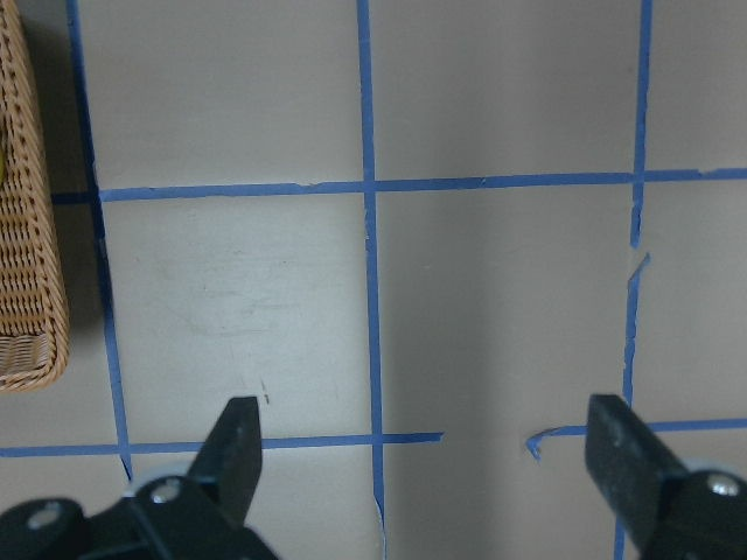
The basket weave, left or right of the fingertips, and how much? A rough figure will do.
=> left: 0.32 metres
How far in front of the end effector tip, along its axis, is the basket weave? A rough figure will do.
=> ~0.29 metres
